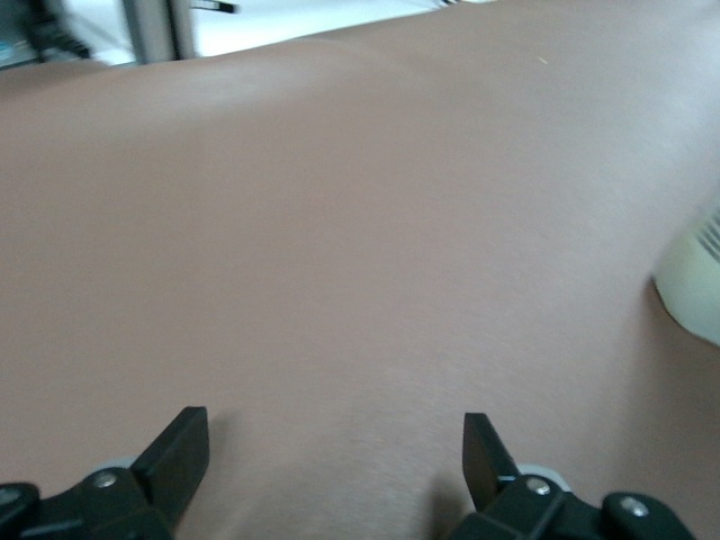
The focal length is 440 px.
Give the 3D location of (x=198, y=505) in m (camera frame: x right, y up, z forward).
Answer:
(-0.051, -0.071, 0.133)

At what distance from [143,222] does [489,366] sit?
0.182 meters

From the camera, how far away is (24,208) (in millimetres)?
217

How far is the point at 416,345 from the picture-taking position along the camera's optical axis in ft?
0.613

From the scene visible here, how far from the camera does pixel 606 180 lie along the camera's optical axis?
31.5 centimetres

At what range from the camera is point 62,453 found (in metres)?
0.139

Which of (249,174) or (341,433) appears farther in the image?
(249,174)

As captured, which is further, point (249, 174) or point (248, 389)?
point (249, 174)

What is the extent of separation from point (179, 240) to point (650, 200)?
1.008 ft

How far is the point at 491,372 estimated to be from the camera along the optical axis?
0.182 meters

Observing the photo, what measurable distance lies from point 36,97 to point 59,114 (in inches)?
1.17

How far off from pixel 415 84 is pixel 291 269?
264 millimetres

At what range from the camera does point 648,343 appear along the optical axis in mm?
207

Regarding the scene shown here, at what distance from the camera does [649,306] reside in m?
0.227

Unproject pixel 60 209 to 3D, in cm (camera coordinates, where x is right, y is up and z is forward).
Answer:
(-15.4, 3.3, 22.0)

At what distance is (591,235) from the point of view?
265 mm

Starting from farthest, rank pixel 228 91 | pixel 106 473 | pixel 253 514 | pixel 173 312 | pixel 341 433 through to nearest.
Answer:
pixel 228 91 > pixel 173 312 > pixel 341 433 > pixel 253 514 > pixel 106 473

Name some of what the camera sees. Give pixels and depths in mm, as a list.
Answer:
- can [692,282]: 213 mm
